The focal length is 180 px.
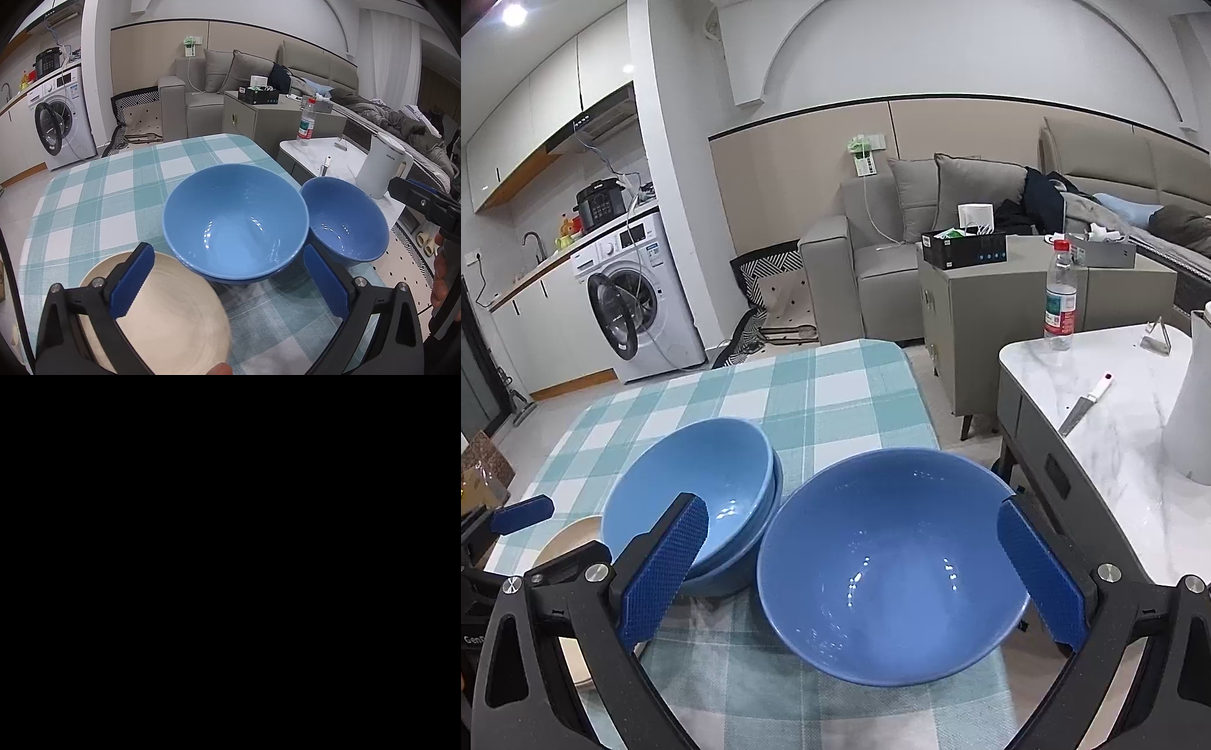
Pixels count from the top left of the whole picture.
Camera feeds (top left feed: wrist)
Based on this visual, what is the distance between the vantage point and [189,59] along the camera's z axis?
1416mm

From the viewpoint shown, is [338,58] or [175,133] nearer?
[175,133]

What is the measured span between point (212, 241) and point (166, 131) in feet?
3.931

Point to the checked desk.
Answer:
(94, 190)

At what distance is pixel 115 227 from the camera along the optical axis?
0.887ft

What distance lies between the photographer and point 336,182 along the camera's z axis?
0.284m

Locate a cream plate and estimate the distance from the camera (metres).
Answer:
[169, 315], 0.170 metres

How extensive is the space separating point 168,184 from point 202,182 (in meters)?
0.151

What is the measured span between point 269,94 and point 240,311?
0.866 metres

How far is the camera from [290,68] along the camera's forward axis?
1.799m

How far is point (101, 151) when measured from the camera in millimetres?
1271

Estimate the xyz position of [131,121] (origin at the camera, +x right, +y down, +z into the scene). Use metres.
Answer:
(-1.118, -0.754, 1.697)

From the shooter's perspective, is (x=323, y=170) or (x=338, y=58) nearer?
(x=323, y=170)

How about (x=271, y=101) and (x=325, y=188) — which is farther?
(x=271, y=101)

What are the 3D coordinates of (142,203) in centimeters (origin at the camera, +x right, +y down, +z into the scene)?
(-17.2, 3.2, 32.1)

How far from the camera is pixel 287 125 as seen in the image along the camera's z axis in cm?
82.9

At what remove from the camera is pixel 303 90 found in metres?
1.370

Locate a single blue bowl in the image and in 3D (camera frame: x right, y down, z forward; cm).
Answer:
[345,219], at (21.3, 5.8, 27.8)

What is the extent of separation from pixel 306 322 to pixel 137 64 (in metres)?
2.142

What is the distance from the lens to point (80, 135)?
3.511ft
